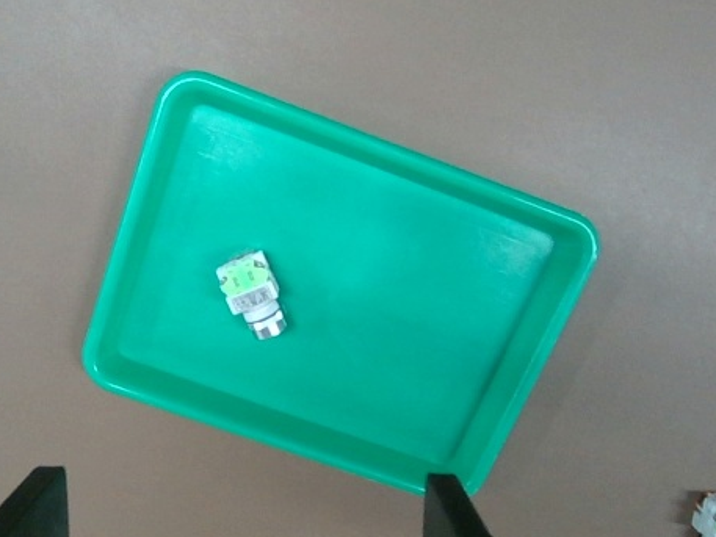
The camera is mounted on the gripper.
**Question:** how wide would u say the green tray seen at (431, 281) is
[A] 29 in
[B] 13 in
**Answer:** B

